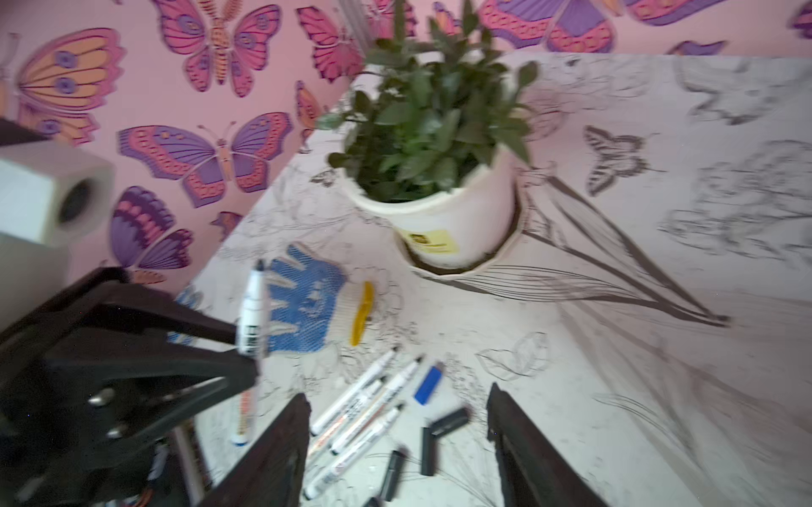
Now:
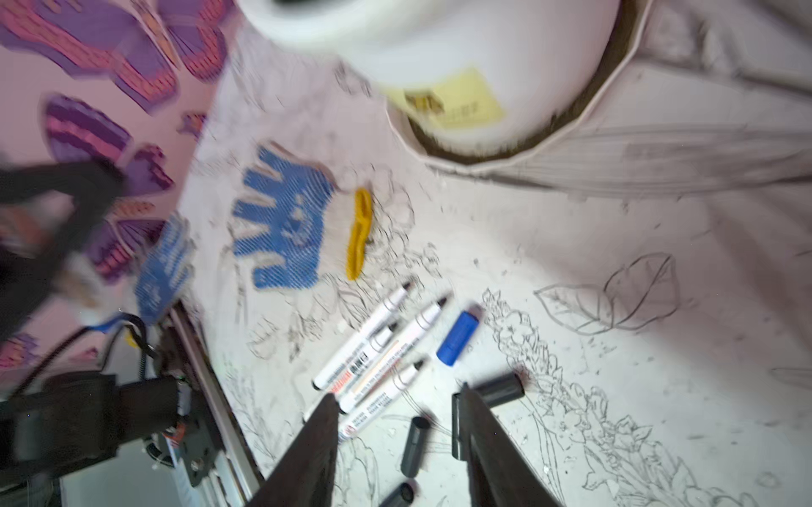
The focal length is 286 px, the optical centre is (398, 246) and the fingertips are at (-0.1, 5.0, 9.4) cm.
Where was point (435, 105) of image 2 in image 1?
[423, 241]
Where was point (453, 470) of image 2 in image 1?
[420, 493]
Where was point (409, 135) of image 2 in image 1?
[404, 252]
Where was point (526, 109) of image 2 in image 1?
[470, 249]
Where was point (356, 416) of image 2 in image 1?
[346, 455]
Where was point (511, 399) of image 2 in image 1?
[461, 428]
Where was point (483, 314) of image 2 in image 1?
[445, 369]
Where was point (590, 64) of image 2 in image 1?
[500, 232]
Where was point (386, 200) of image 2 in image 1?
[384, 291]
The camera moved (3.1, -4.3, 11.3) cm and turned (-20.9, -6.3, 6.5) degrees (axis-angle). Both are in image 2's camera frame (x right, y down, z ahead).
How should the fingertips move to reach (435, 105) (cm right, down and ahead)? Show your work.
In image 1: (423, 241)
Lens distortion: small, but non-square pixels can throw off triangulation
Estimated depth ≈ 14.2 cm
Right of the camera ≈ 1.8 cm
Down from the camera ≈ -6.6 cm
From the fingertips = (right, down, depth) − fingertips = (1.8, -6.6, 14.2) − (-0.1, 5.0, 9.4) = (1.9, -11.6, 4.8) cm
Between the fingers? no
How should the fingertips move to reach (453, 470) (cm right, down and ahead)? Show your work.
In image 1: (420, 493)
Lens distortion: small
Corrected for the turn = (420, 493) rotated by (20.9, 6.3, -6.5) degrees = (462, 348)
Disparity in y = 348 − 470 = -122 px
Pixels from centre = 348 − 246 = 102 px
Depth = (focal length × move down − pixels from centre × move ahead) ÷ disparity = (286 × (-4.3) − 102 × 11.3) ÷ (-122) = (-1229.8 − 1152.6) ÷ (-122) = -2382.4 ÷ (-122) = 19.5 cm
Right of the camera ≈ 3.7 cm
Down from the camera ≈ 14.3 cm
From the fingertips = (right, down, depth) − fingertips = (3.7, 14.3, 19.5) − (-0.1, 5.0, 9.4) = (3.8, 9.3, 10.1) cm
Between the fingers? no
